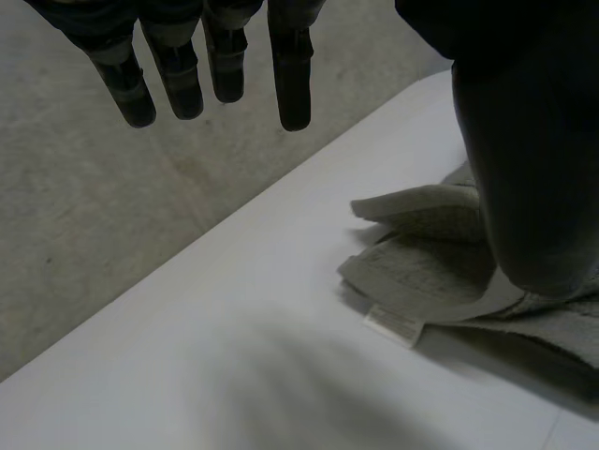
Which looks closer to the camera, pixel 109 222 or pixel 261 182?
pixel 109 222

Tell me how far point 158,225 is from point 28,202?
0.17 metres

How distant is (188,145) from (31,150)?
0.21m

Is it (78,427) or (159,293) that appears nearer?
(78,427)

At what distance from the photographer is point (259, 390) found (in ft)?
0.85

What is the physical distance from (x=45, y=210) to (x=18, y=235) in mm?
45

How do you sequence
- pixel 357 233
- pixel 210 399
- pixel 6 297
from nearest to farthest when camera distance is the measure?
1. pixel 210 399
2. pixel 357 233
3. pixel 6 297

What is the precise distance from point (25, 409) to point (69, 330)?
0.15 metres

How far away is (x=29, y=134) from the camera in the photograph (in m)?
0.48

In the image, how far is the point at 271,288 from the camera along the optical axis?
14.58 inches

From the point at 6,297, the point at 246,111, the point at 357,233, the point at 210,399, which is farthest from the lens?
the point at 246,111

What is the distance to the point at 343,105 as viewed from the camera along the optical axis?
30.63 inches

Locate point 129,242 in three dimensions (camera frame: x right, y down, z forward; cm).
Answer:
(-26.2, 2.2, 56.1)

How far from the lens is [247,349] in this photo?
0.30m

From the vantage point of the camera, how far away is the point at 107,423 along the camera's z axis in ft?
0.99

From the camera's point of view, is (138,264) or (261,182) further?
(261,182)

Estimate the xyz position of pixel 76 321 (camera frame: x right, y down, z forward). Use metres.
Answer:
(-0.325, 0.135, 0.528)

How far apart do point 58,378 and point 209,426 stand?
273mm

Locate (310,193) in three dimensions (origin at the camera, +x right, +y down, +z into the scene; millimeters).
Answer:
(15, -52, 554)

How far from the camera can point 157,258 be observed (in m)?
0.59

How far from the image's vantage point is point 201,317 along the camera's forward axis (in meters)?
0.39

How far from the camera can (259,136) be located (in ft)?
2.21

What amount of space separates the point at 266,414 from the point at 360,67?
0.75 m
